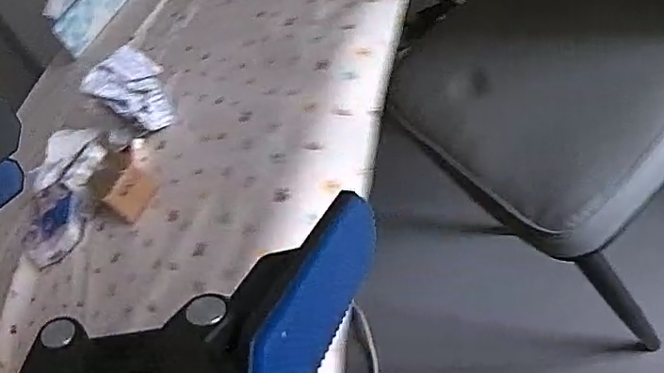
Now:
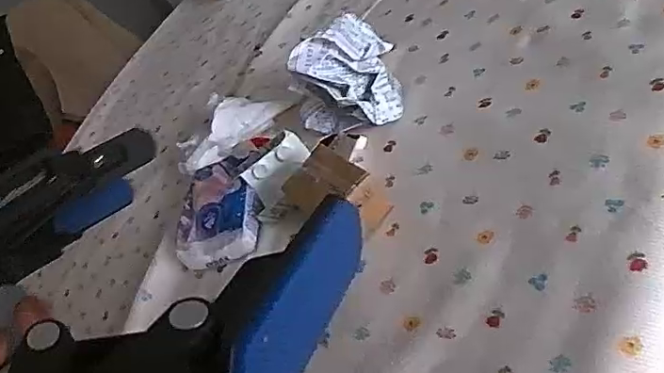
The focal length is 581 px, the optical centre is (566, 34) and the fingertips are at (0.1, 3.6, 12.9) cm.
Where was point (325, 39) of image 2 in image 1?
[107, 66]
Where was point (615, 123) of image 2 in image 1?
[289, 98]
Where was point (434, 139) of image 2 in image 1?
[186, 134]
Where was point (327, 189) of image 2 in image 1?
[111, 180]
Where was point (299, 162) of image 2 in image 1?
[101, 166]
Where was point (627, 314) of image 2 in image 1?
[270, 233]
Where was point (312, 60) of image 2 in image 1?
[98, 84]
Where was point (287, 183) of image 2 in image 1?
[93, 183]
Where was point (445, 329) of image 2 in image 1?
[172, 263]
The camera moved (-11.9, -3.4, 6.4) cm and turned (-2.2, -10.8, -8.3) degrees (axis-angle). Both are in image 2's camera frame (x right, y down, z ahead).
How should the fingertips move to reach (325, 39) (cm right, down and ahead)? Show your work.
In image 1: (107, 66)
Lens distortion: too large to triangulate
Depth by eye: about 27.8 cm
Right of the camera: about -12.3 cm
Down from the camera: about 0.2 cm
Offset = (right, down, depth) - fingertips = (-12.3, 0.2, 27.8) - (0.1, 3.6, 12.9) = (-12.4, -3.4, 14.9) cm
Is that point where the fingertips would close? no
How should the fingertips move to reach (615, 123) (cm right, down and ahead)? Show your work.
In image 1: (289, 98)
Lens distortion: too large to triangulate
Depth by eye: about 25.0 cm
Right of the camera = (x - centre x) * depth / focal length = (615 - 566) * 25.0 / 581 = 2.1 cm
Down from the camera = (y - centre y) * depth / focal length = (123 - 34) * 25.0 / 581 = 3.8 cm
Offset = (right, down, depth) - fingertips = (2.1, 3.8, 25.0) - (0.1, 3.6, 12.9) = (2.0, 0.2, 12.1) cm
Is that point where the fingertips would close? no
